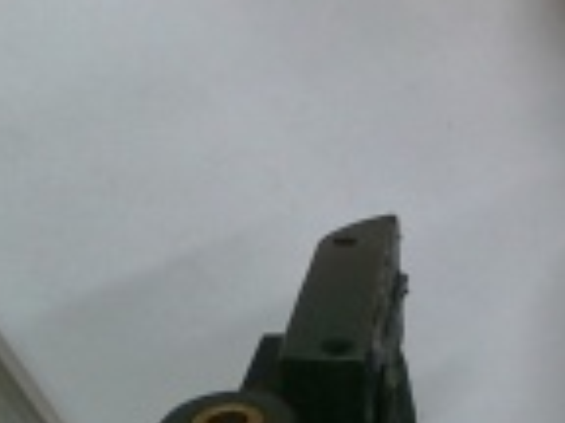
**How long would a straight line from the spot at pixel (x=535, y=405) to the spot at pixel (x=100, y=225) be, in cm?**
7.8

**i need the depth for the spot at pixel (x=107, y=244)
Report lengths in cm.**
14.1

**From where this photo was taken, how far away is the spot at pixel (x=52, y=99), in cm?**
15.5

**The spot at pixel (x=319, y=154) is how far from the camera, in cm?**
16.0

